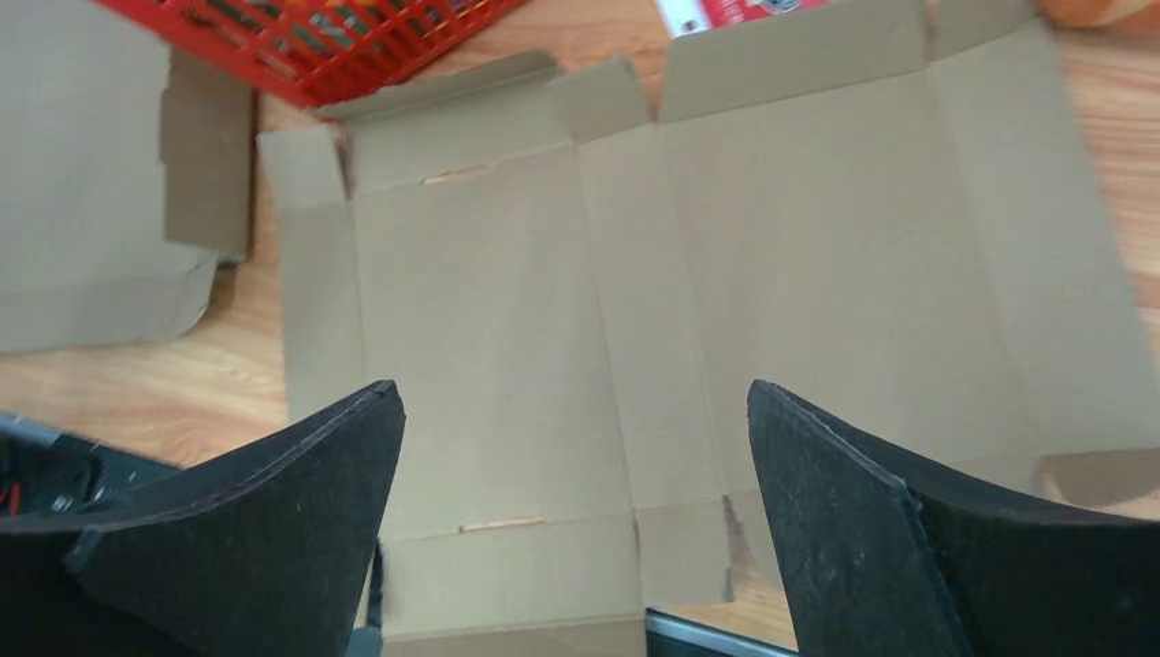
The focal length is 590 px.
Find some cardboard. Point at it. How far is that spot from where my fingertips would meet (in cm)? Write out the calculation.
Where the fingertips would meet: at (550, 396), depth: about 14.9 cm
Cardboard: at (577, 263), depth: about 41.2 cm
Ahead = object depth - fingertip depth = 41.2 - 14.9 = 26.3 cm
Right of the fingertips: about 0.9 cm
Down from the fingertips: about -6.1 cm
Straight-line distance = sqrt(ahead^2 + right^2 + down^2) = sqrt(26.3^2 + 0.9^2 + (-6.1)^2) = 27.0 cm
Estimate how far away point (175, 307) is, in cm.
47.4
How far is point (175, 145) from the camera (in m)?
0.43
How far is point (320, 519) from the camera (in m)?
0.10
